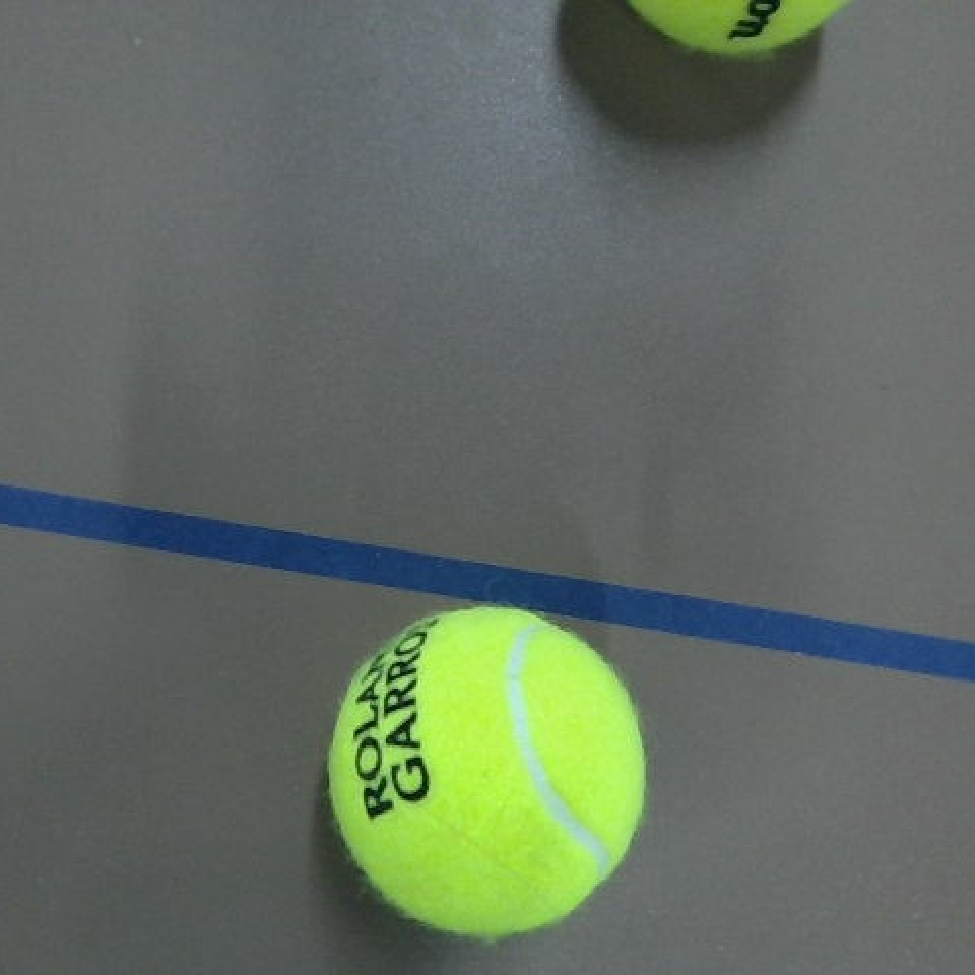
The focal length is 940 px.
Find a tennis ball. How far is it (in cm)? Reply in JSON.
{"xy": [486, 770], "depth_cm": 17.8}
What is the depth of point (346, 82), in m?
0.24
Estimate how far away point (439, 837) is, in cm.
17.9
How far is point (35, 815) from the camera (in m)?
0.24
